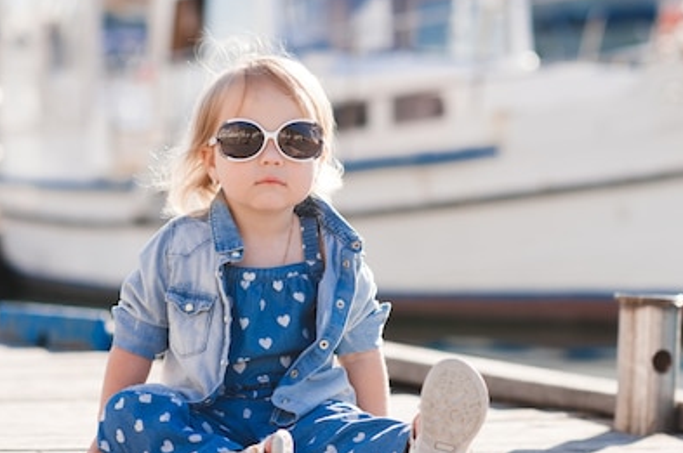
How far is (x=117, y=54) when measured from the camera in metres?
12.4

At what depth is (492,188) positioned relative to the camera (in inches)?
377

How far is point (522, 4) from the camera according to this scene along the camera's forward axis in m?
10.9

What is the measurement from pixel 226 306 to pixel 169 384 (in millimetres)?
226

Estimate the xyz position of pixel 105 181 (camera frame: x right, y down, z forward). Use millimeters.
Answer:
(-1757, -336, 11357)

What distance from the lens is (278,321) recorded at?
9.73 feet

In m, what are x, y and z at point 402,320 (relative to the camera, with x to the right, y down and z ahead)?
(0.40, 0.62, 10.10)

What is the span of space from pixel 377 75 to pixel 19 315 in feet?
14.8

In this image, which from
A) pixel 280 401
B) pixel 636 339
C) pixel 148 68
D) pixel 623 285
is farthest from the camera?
pixel 148 68

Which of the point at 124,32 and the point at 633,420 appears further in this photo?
the point at 124,32

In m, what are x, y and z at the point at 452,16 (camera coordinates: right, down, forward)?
(0.78, -1.47, 10.73)

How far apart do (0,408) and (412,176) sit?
19.6ft

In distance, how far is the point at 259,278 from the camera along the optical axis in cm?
298

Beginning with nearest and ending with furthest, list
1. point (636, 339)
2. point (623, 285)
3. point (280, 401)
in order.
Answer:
point (280, 401) < point (636, 339) < point (623, 285)

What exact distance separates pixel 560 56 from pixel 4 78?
4.81m

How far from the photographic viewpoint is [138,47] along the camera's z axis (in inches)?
514

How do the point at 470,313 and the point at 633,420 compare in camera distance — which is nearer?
the point at 633,420

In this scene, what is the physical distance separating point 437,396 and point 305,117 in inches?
26.1

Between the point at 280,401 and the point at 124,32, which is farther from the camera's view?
the point at 124,32

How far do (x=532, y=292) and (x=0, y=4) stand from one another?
19.2 feet

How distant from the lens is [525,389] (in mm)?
4147

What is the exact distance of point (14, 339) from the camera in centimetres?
582

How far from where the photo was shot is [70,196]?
1205cm
